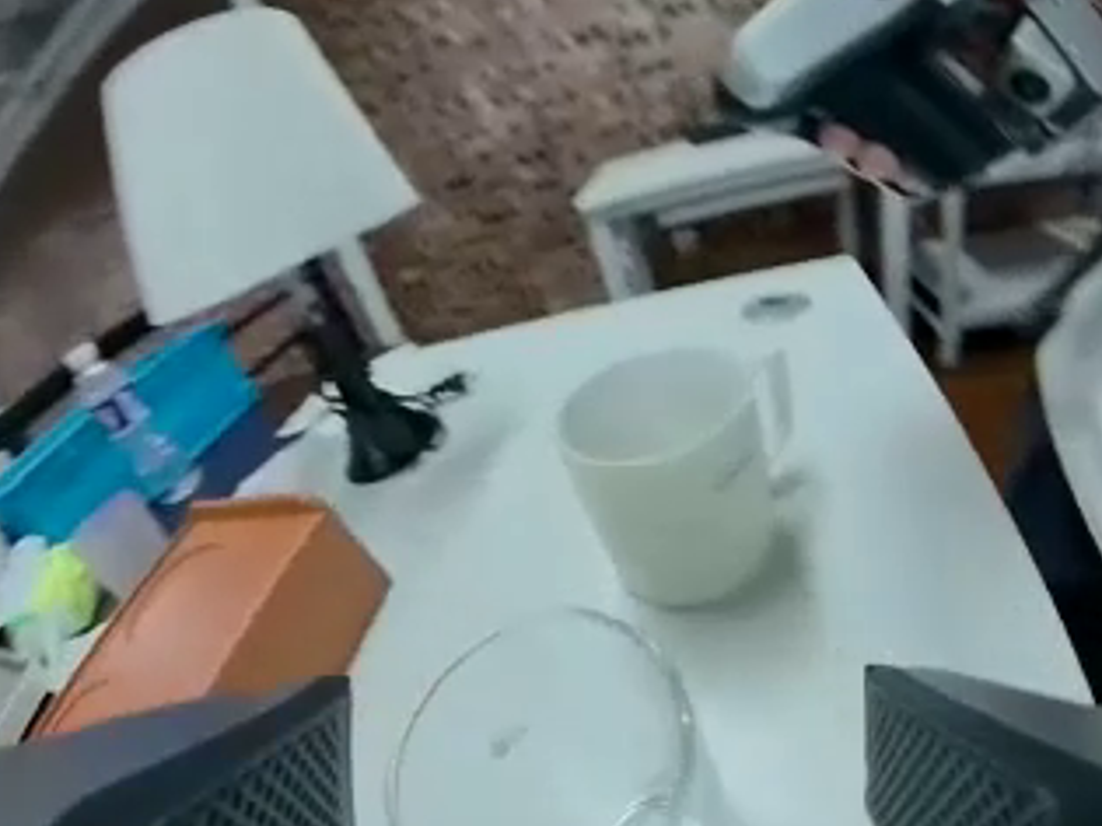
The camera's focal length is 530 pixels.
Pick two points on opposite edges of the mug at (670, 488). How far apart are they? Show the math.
Actual size ≈ 12.5 cm
Endpoints: (649, 351), (689, 607)
Size in the image = √((689 - 649)² + (607 - 351)²) = 259 px
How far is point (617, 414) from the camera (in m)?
0.261
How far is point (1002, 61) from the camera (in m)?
0.150
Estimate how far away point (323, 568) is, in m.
0.267
